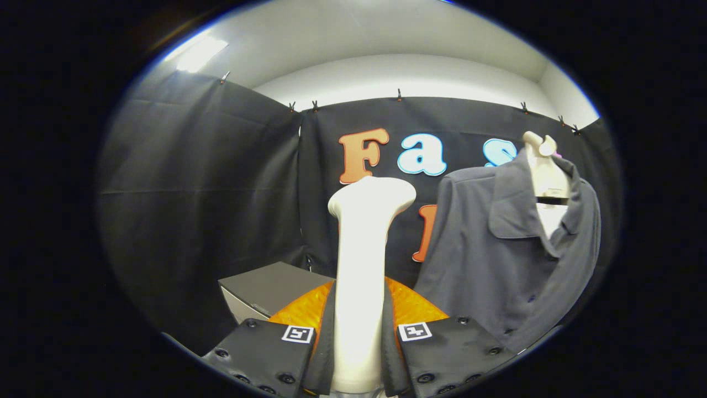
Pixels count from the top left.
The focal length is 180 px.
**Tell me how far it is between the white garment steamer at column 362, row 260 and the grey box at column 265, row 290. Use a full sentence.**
The distance from the white garment steamer at column 362, row 260 to the grey box at column 265, row 290 is 50.5 cm.

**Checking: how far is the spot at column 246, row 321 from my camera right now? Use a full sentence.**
The camera is separated from the spot at column 246, row 321 by 5.8 cm.

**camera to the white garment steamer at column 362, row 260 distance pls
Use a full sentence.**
The camera depth at the white garment steamer at column 362, row 260 is 11.7 cm.

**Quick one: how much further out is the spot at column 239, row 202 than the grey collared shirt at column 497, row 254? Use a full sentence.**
Measured from the camera, the spot at column 239, row 202 sits behind the grey collared shirt at column 497, row 254 by 54.7 cm.

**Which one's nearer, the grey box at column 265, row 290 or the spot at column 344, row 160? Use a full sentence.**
In this photo, of the grey box at column 265, row 290 and the spot at column 344, row 160, the one closer to the camera is the grey box at column 265, row 290.

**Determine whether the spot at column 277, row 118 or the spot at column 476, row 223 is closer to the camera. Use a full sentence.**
Between the spot at column 277, row 118 and the spot at column 476, row 223, the lens is nearest to the spot at column 476, row 223.

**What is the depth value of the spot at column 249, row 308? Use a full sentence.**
From the lens, the spot at column 249, row 308 is about 35.8 cm away.

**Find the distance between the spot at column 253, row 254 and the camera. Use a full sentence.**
The z-distance from the camera to the spot at column 253, row 254 is 80.0 cm.

